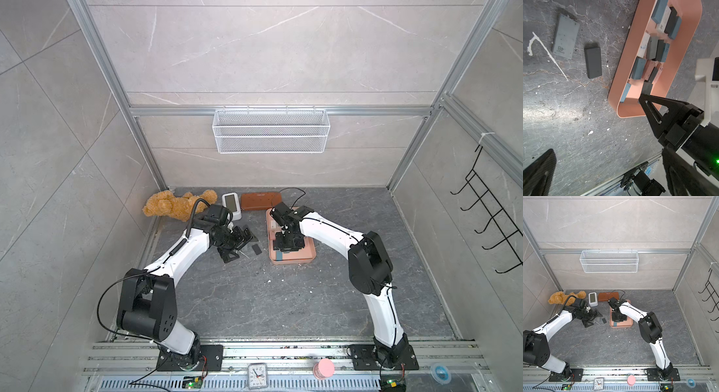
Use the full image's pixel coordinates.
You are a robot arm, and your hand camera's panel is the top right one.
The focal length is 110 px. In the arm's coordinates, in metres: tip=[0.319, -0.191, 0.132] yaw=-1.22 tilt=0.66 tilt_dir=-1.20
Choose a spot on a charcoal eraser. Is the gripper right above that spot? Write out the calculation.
Charcoal eraser: pixel (593, 62)
Where the gripper would land: (565, 100)
Gap right in the picture ≈ 0.051 m
Gap up in the picture ≈ 0.052 m
Picture right, in the arm's axes = (cos(yaw), sin(yaw)) = (cos(-1.22), sin(-1.22)) = (0.344, -0.939)
Picture up, in the arm's axes = (-sin(yaw), cos(yaw)) = (0.939, 0.344)
Move = gap right * picture right + gap up * picture up = 0.051 * (0.344, -0.939) + 0.052 * (0.939, 0.344) = (0.066, -0.030) m
New position = tip + move = (0.319, -0.191) + (0.066, -0.030) = (0.385, -0.221) m
Length of the move = sqrt(0.066^2 + (-0.030)^2) = 0.072 m
Lined up (within 0.02 m)? 0.072 >= 0.02, so no
